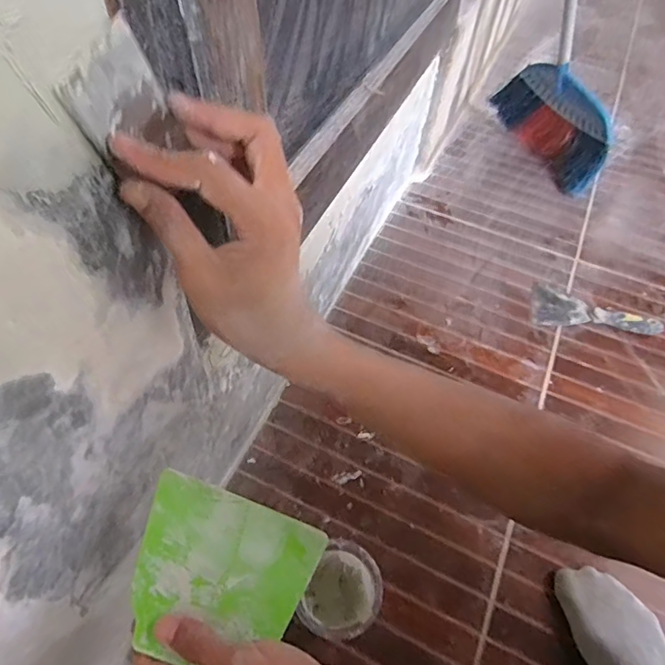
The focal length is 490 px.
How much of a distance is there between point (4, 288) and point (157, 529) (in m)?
0.189

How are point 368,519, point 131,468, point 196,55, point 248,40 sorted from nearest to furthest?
point 196,55 < point 248,40 < point 131,468 < point 368,519

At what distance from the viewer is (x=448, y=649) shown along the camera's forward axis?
0.563 m

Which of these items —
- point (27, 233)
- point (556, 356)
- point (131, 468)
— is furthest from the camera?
point (556, 356)

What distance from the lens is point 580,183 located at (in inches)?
42.05

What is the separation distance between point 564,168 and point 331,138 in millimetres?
776

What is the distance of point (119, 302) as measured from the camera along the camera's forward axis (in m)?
0.286

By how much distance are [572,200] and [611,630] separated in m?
0.821

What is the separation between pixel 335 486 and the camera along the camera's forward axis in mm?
651

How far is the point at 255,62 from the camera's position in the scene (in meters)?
0.318

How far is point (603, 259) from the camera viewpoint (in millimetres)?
967

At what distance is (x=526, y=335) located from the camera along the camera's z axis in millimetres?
834

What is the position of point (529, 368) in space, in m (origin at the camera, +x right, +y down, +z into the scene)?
(0.312, 0.058, 0.801)

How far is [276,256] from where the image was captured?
0.256m

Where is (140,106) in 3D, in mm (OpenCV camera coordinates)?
(-93, -109, 237)

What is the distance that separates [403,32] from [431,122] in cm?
40.6

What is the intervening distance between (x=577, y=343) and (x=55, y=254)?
808mm

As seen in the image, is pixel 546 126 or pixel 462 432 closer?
pixel 462 432

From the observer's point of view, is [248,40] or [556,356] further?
[556,356]

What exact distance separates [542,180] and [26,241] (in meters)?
1.124

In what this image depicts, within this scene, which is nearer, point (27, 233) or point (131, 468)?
point (27, 233)

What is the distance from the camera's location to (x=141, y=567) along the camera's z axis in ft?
1.004

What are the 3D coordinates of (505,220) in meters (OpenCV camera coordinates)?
(0.346, -0.225, 1.016)
